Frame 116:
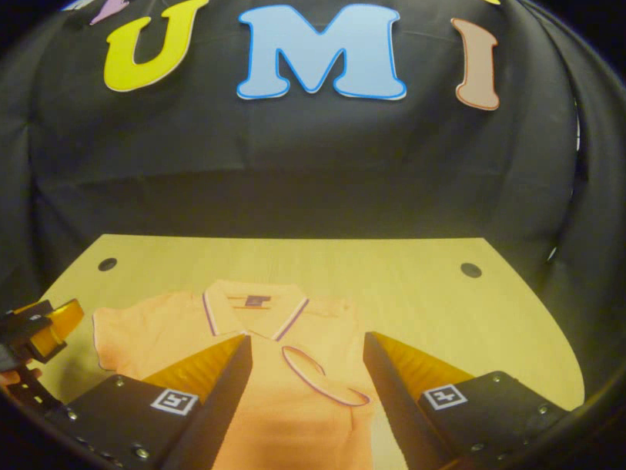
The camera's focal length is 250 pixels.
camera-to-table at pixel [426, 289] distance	16.6 inches
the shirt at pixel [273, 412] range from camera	8.6 inches
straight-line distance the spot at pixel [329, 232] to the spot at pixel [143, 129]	21.4 inches
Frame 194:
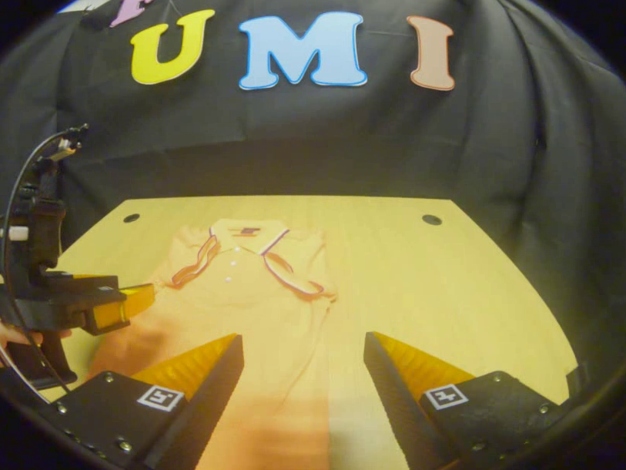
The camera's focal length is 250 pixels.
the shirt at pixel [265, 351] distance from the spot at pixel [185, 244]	12.1 inches
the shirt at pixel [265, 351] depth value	11.2 inches
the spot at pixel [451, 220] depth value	23.0 inches
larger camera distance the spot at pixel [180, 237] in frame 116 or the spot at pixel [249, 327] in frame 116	The spot at pixel [180, 237] in frame 116
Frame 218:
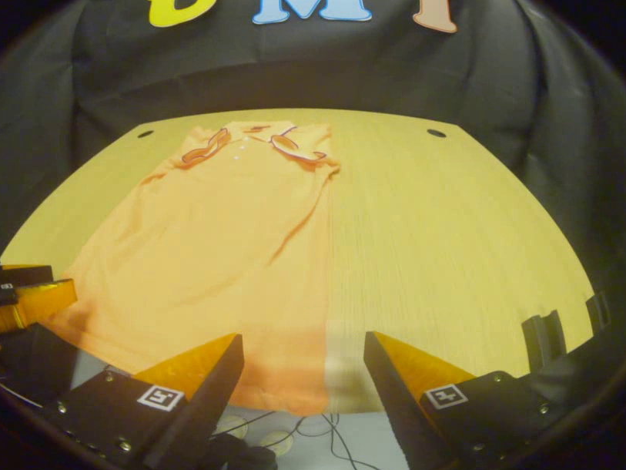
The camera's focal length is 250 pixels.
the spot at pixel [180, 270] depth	9.3 inches
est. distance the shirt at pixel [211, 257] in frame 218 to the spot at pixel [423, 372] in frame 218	9.2 inches
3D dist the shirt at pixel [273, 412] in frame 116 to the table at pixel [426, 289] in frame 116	13.9 inches
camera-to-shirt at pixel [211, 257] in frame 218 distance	9.9 inches
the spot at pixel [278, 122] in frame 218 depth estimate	20.7 inches
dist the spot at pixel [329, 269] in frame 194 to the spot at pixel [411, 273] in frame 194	5.9 inches
